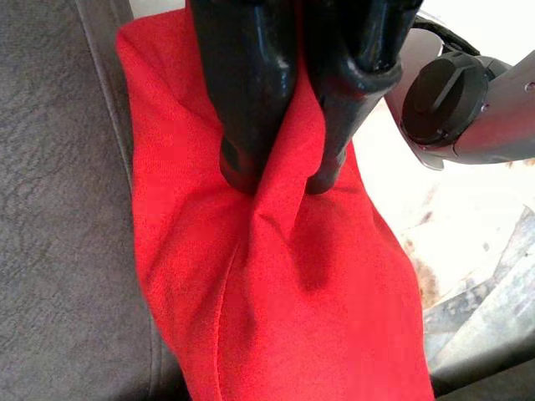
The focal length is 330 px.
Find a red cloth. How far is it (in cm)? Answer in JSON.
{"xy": [281, 292], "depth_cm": 7.1}
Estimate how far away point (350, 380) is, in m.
0.081
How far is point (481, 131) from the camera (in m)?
0.260
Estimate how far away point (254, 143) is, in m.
0.065
